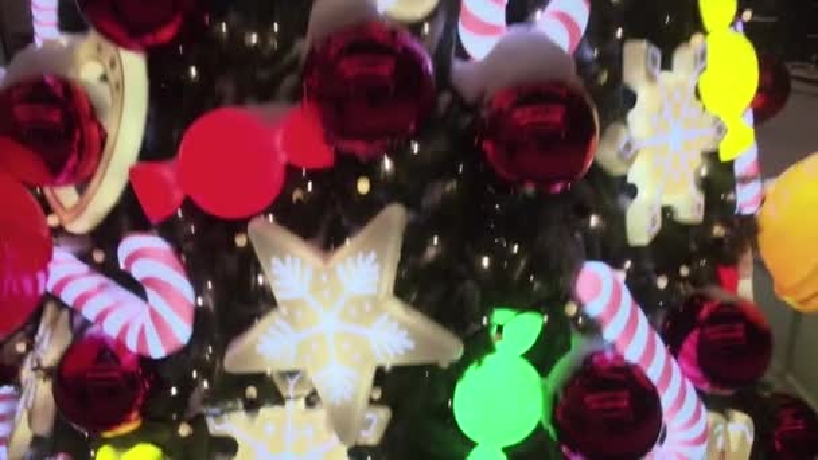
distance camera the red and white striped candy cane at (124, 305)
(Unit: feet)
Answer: Roughly 6.3ft from the viewpoint.
